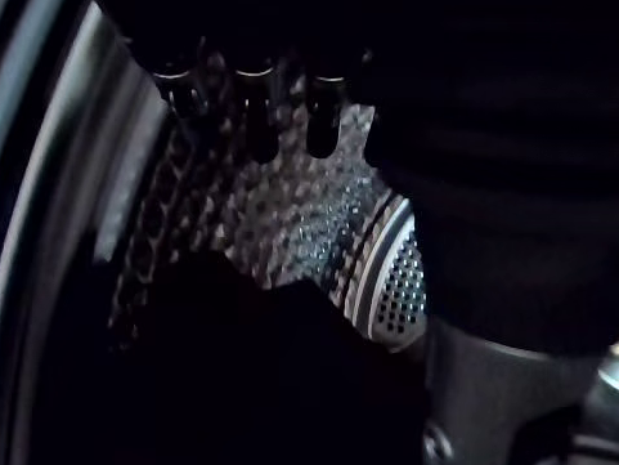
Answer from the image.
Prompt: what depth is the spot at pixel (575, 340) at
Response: 6.0cm.

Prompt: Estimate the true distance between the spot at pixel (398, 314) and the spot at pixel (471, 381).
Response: 44.4cm.

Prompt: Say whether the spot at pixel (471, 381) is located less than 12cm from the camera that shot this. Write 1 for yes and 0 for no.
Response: 1

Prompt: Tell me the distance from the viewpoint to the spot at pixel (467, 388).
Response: 6.5cm.

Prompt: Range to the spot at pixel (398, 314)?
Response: 49.4cm.

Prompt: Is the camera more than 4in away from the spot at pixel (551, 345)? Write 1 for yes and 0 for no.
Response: 0

